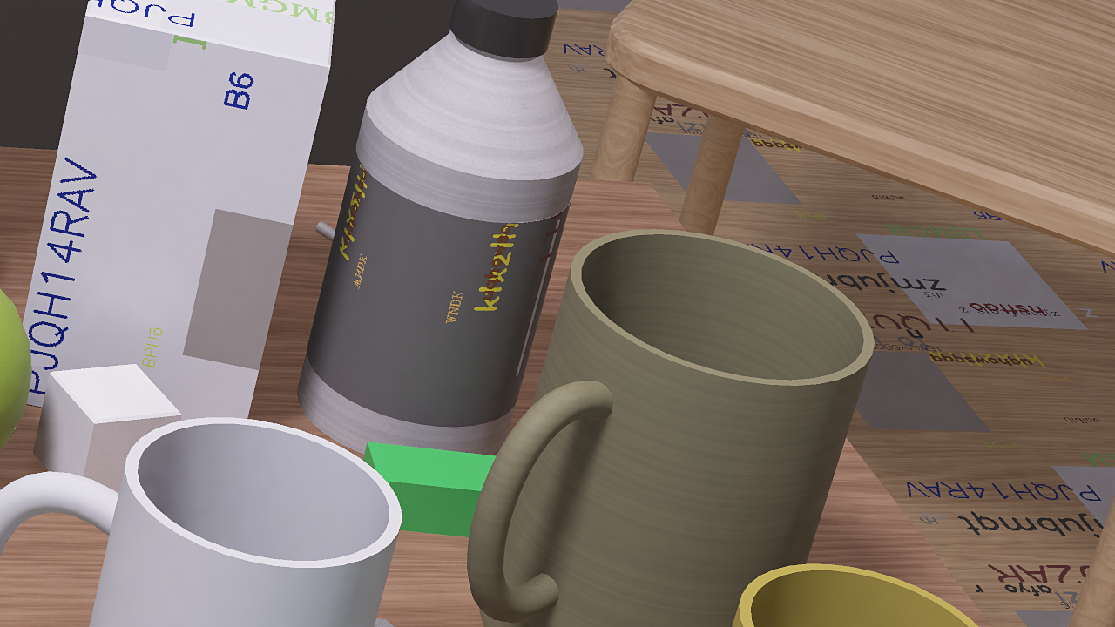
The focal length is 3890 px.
Prompt: Between the bottle at 445,240 and the box at 178,193, how far is it?
Response: 3.2 inches

Prompt: Is the spot at pixel 299,419 more distant from the camera than 30 inches? Return a boolean.
Response: True

Prompt: Camera distance of the bottle at 445,240?
Response: 44.9 inches

Prompt: What's the depth of the block at 98,421 in this frame?
Response: 43.2 inches

Prompt: Is the spot at pixel 929,207 or is the box at 178,193 the farther one from the camera?
Response: The spot at pixel 929,207

